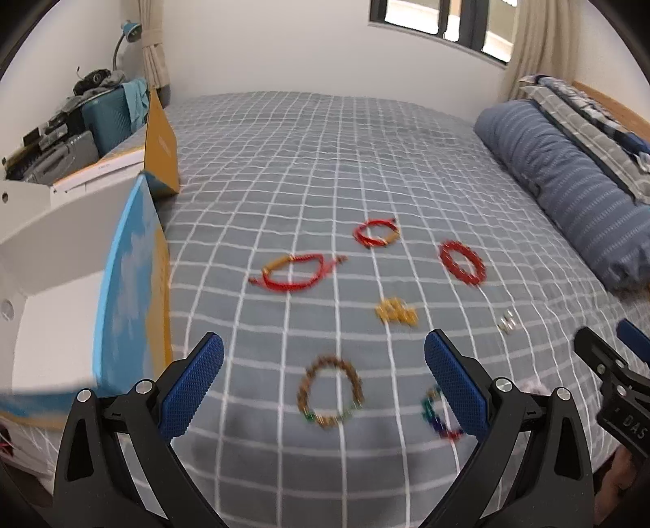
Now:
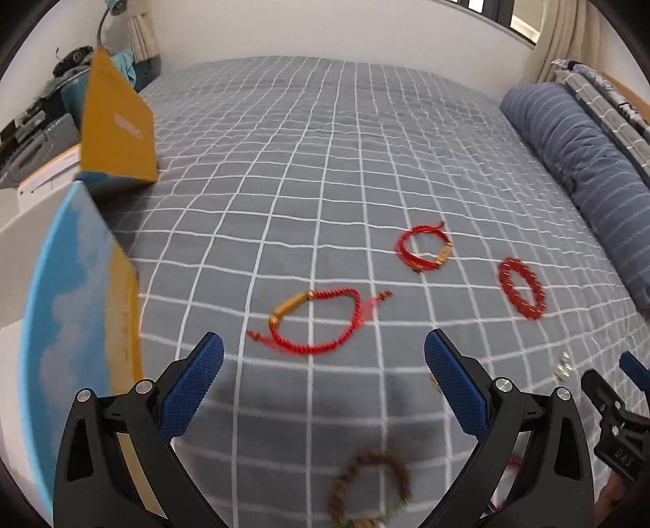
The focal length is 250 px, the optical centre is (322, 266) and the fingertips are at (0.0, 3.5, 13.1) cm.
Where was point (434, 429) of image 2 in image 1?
[379, 347]
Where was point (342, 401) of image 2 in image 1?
[309, 320]
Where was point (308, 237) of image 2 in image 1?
[292, 228]
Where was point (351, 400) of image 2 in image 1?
[315, 320]
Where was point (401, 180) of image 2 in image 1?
[366, 192]
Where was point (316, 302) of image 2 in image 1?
[294, 263]
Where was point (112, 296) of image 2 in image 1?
[156, 261]
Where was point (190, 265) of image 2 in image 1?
[209, 244]
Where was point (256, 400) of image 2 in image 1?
[250, 319]
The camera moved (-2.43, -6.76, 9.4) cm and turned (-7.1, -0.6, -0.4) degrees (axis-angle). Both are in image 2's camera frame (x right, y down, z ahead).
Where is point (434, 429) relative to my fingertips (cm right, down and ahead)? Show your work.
Match in image 1: (379, 347)
Lens distortion: too large to triangulate
Depth by eye ≈ 13.7 cm
Right of the camera ≈ 8.0 cm
Down from the camera ≈ 11.6 cm
From the fingertips = (right, down, depth) − fingertips = (8.0, 11.6, 13.7) − (0.0, 3.5, 13.1) = (8.0, 8.1, 0.6) cm
If I closed now, would that point be between the fingertips? no
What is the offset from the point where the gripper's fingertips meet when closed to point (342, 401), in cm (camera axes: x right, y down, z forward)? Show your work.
Match in image 1: (309, 320)
Lens distortion: too large to triangulate
Depth by eye ≈ 15.0 cm
Right of the camera ≈ 1.3 cm
Down from the camera ≈ 9.0 cm
From the fingertips = (right, down, depth) − fingertips = (1.3, 9.0, 15.0) − (0.0, 3.5, 13.1) = (1.3, 5.5, 1.9) cm
If I closed now, would that point be between the fingertips? no
